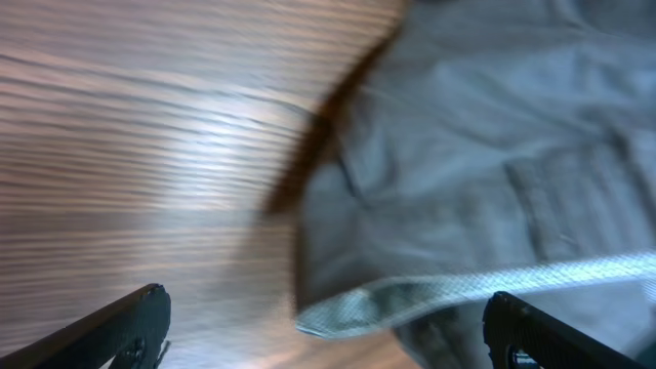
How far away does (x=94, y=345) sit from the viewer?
66 mm

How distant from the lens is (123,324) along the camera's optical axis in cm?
7.5

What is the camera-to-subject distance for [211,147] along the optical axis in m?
0.185

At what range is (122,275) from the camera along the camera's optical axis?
0.546ft

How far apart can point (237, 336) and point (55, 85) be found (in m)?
0.159

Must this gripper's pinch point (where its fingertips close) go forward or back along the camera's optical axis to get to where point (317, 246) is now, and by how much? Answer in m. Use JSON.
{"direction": "forward", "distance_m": 0.057}

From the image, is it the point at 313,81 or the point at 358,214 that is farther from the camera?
the point at 313,81

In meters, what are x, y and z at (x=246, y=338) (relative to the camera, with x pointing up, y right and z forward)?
(-0.092, -0.049, 0.199)

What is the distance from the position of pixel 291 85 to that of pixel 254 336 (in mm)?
155

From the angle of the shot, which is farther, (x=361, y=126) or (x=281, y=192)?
(x=281, y=192)

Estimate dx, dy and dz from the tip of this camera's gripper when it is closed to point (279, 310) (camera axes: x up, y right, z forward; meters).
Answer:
(-0.044, -0.030, 0.113)

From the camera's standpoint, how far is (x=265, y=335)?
0.204 m

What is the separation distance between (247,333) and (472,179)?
0.507 feet

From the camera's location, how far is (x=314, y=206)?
16.5 cm

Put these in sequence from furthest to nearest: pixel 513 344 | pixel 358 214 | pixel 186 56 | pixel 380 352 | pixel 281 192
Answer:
1. pixel 380 352
2. pixel 281 192
3. pixel 186 56
4. pixel 358 214
5. pixel 513 344

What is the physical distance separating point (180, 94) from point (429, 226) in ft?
0.471

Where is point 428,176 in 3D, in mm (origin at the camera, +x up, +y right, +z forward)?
(4, 49, 163)

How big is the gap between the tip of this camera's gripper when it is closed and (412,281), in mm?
54

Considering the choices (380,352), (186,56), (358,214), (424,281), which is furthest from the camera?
(380,352)

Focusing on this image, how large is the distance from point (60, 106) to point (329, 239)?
138mm

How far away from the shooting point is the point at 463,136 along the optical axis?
0.174m

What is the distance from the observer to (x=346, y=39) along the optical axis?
0.225 m

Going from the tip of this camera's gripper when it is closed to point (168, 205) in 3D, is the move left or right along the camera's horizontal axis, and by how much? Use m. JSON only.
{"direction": "left", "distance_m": 0.084}

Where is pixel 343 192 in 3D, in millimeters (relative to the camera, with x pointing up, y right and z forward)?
(-3, 7, 164)

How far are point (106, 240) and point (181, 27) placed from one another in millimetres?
116

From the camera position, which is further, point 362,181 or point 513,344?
point 362,181

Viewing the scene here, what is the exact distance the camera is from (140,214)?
169 mm
